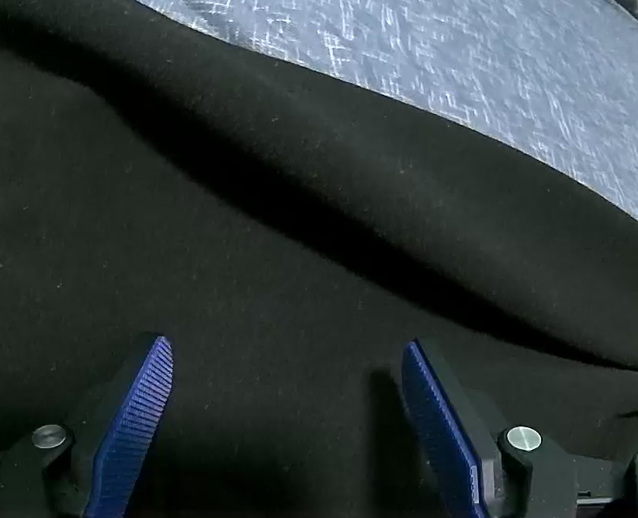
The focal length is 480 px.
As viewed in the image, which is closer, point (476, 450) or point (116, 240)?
point (476, 450)

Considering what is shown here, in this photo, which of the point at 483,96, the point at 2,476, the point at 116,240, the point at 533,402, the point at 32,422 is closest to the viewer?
the point at 2,476

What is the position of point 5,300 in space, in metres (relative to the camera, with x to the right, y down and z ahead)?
(-0.077, 0.012, 0.099)

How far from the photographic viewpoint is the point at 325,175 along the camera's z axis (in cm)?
13.9

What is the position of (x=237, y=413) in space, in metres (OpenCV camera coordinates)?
(-0.020, 0.039, 0.113)

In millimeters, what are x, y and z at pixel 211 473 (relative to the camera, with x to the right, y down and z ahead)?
(-25, 52, 104)

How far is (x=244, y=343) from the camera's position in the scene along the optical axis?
12.3 cm

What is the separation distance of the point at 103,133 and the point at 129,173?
0.053ft

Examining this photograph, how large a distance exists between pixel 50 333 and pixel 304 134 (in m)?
0.089

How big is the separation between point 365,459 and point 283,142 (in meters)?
0.092

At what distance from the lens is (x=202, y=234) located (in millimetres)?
132

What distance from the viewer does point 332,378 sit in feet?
0.421

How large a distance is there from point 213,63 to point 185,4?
90 mm

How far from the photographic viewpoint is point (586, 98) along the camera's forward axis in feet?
1.166

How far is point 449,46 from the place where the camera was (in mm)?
275

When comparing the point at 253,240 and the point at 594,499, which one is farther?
the point at 253,240

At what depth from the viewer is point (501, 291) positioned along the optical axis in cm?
15.8

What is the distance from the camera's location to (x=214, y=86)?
13.0 cm

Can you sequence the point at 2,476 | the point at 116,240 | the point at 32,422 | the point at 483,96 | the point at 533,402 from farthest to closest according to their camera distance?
the point at 483,96, the point at 533,402, the point at 116,240, the point at 32,422, the point at 2,476

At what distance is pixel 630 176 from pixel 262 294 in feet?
1.087

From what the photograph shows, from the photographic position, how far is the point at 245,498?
0.104 meters

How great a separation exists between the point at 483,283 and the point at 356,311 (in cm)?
4.8
